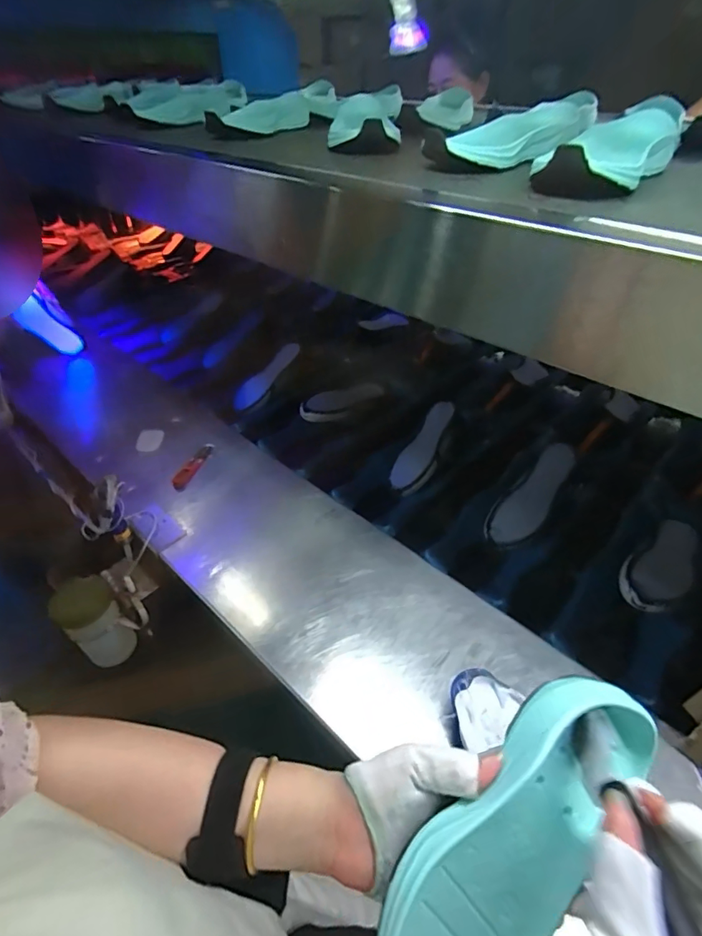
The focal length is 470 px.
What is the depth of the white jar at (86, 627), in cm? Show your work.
Edges: (61, 584), (130, 657)
Real size parallel to the image plane ~ 14.6 cm
Apparent size = sqrt((130 - 61)**2 + (657 - 584)**2) = 100 px
Distance from the camera = focal length * real size / apparent size = 470 * 14.6 / 100 = 68.6 cm
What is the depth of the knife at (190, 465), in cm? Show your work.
Edges: (210, 444), (174, 489)
Real size parallel to the image plane ~ 9.5 cm
Apparent size = sqrt((210 - 174)**2 + (489 - 444)**2) = 58 px
Distance from the camera = focal length * real size / apparent size = 470 * 9.5 / 58 = 77.0 cm
